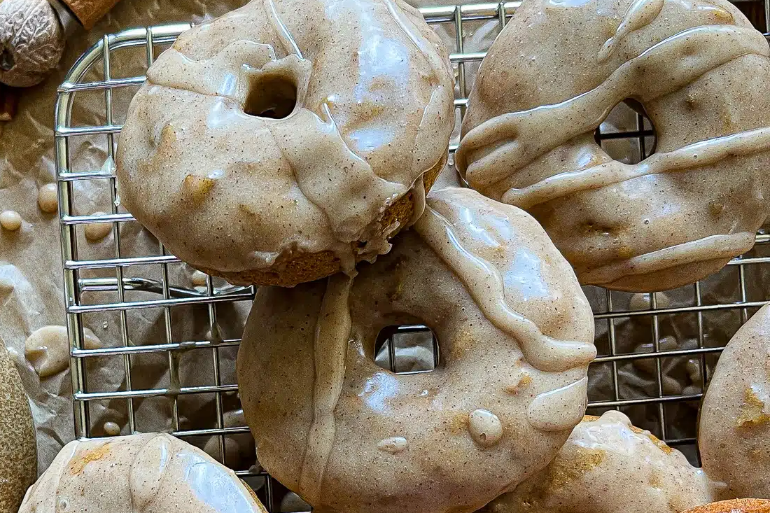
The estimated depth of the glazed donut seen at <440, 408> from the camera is 35.7 centimetres.
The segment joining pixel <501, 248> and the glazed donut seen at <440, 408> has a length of 3.5 centimetres.
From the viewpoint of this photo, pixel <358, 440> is 35.9 centimetres away.
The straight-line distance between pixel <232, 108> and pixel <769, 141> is 11.8 centimetres.
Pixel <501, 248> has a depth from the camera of 35.9 centimetres.
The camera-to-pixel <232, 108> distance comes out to 35.0 centimetres.
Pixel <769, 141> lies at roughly 37.5 centimetres from the camera.
